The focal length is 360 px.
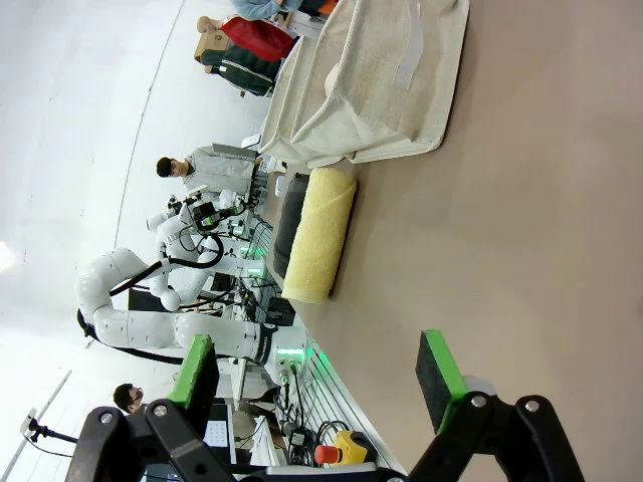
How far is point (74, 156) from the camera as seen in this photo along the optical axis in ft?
12.114

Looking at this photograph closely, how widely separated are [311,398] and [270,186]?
6.465 ft

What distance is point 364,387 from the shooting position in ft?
1.399

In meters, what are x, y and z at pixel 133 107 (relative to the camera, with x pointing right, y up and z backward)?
(-2.368, 1.754, -3.905)

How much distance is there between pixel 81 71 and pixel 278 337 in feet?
14.925

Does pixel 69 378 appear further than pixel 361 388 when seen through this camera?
Yes

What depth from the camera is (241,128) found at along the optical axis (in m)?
4.557

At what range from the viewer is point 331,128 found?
40.8 centimetres

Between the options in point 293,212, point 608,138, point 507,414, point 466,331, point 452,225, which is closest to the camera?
point 507,414

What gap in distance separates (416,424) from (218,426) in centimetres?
112.2

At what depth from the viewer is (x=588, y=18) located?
0.187 metres

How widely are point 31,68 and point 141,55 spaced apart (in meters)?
1.570

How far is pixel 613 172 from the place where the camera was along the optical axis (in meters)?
0.175

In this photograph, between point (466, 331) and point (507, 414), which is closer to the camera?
point (507, 414)

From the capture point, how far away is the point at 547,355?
204mm

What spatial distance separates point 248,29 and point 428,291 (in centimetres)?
342.0

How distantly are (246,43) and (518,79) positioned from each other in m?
3.484

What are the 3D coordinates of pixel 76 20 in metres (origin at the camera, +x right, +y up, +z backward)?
(-3.210, 2.976, -3.292)

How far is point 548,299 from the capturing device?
8.43 inches

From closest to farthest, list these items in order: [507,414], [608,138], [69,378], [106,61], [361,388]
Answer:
[507,414], [608,138], [361,388], [69,378], [106,61]

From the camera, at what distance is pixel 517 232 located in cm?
25.3

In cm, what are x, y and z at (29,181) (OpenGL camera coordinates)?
(-368.3, 84.3, -347.4)

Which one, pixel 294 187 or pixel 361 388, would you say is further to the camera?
pixel 294 187
